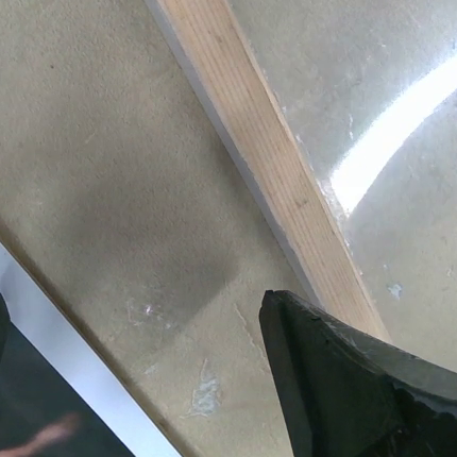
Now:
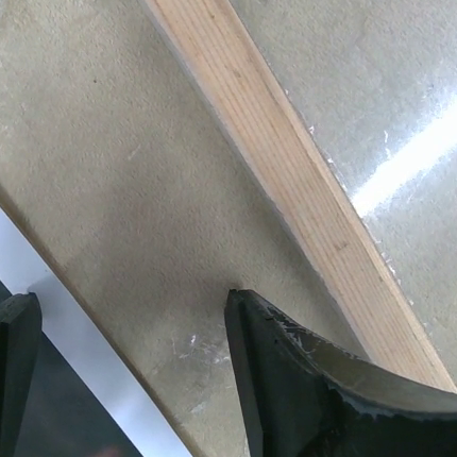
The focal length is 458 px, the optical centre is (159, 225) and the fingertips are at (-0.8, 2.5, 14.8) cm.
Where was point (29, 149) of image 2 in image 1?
out of view
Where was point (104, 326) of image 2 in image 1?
[63, 300]
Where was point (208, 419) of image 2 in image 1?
[160, 377]
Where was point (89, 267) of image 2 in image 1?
[48, 245]
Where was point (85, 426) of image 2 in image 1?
[45, 396]
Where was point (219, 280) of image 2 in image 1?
[170, 254]
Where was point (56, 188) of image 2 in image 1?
[15, 171]
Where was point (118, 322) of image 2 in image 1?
[77, 295]
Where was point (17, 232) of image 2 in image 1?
out of view
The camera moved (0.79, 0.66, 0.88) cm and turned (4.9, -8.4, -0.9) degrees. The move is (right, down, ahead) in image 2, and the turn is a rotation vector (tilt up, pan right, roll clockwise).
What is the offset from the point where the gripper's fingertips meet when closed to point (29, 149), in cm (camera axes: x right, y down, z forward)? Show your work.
Match in image 1: out of view, so can't triangulate
Depth by eye ≈ 13.8 cm
Right of the camera = (x - centre x) * depth / focal length = (29 - 159) * 13.8 / 458 = -3.9 cm
Down from the camera = (y - centre y) * depth / focal length = (149 - 225) * 13.8 / 458 = -2.3 cm
Offset = (right, down, depth) - fingertips = (-3.9, -2.3, 13.8) - (-0.8, 2.5, 14.8) = (-3.1, -4.8, -1.0) cm
Between the fingers? no
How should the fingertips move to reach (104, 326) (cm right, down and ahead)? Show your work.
Match in image 1: (63, 300)
Lens distortion: small
Corrected for the turn = (63, 300) rotated by (-4.9, 8.4, 0.9) degrees = (129, 338)
Shift in x = 129 - 104 = 25 px
Pixels from centre = 129 - 159 = -30 px
Depth = (focal length * move right - pixels from centre * move ahead) / shift = (458 * 0.79 - (-30) * 0.88) / 25 = (361.82 - (-26.4)) / 25 = 388.22 / 25 = 15.5 cm
Right of the camera = (x - centre x) * depth / focal length = (104 - 159) * 15.5 / 458 = -1.9 cm
Down from the camera = (y - centre y) * depth / focal length = (326 - 225) * 15.5 / 458 = 3.4 cm
Offset = (right, down, depth) - fingertips = (-1.9, 3.4, 15.5) - (-0.8, 2.5, 14.8) = (-1.1, 0.9, 0.7) cm
Between the fingers? maybe
